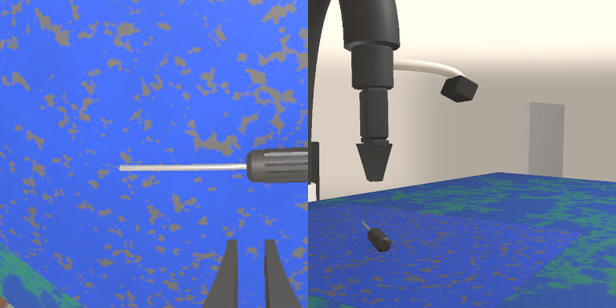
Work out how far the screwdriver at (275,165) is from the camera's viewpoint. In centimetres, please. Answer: 18.6
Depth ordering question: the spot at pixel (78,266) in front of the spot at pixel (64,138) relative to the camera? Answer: No.
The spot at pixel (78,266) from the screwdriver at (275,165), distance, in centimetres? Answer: 19.1
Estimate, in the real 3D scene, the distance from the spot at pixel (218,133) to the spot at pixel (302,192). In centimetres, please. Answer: 6.6
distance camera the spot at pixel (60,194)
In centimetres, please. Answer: 25.8
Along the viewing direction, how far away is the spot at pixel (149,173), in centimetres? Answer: 23.0
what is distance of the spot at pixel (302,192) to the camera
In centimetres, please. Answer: 21.1
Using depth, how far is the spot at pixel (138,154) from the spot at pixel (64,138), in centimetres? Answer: 5.0
